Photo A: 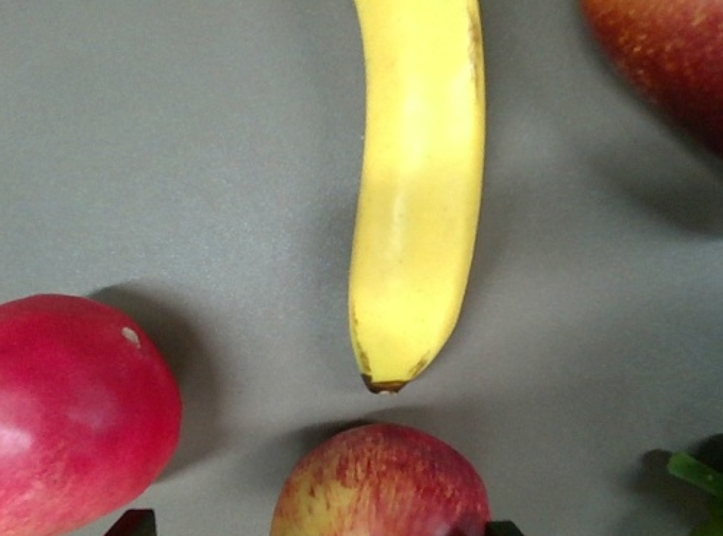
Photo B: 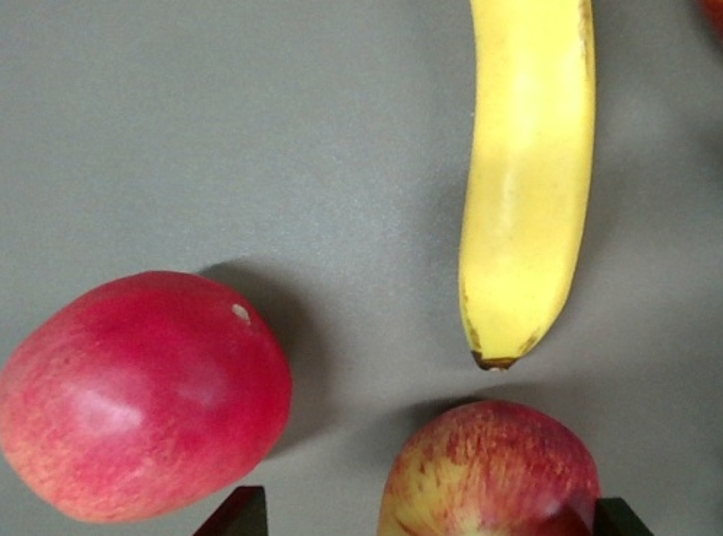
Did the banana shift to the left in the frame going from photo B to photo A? yes
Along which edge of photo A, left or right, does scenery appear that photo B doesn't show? right
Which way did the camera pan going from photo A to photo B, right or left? left
